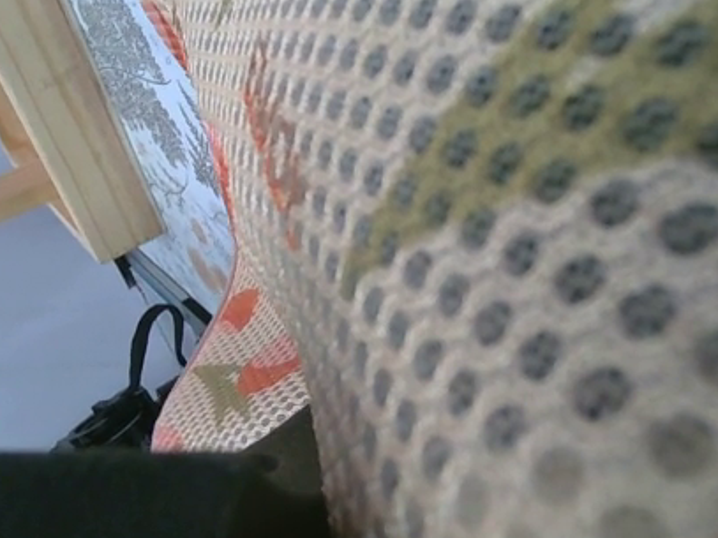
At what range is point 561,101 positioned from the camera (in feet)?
0.154

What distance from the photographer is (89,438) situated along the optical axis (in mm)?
486

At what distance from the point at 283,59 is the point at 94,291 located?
2.487 ft

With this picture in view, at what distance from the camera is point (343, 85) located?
0.233ft

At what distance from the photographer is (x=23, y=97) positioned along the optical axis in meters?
0.432

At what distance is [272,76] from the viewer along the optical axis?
0.090 m

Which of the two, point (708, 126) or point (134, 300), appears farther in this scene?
point (134, 300)

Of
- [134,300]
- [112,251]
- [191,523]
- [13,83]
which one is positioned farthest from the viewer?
[134,300]

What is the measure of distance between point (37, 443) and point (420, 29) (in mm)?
874

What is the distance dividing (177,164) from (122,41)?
74 mm

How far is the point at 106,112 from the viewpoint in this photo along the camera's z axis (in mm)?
460

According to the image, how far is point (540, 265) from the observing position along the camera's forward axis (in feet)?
0.150

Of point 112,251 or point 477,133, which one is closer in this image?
point 477,133

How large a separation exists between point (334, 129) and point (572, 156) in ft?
0.105

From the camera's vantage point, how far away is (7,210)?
21.60 inches

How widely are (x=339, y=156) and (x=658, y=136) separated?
37 mm

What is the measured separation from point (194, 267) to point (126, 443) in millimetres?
128

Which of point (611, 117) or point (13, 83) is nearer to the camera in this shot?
point (611, 117)

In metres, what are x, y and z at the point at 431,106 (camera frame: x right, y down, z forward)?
(0.006, -0.014, 0.058)

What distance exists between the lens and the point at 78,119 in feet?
1.487

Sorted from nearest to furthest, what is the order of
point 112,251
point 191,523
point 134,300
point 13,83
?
1. point 191,523
2. point 13,83
3. point 112,251
4. point 134,300

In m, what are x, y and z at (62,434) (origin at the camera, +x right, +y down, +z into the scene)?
(-0.334, 0.188, 0.835)

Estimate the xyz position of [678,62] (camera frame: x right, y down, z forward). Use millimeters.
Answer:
(19, -13, 40)
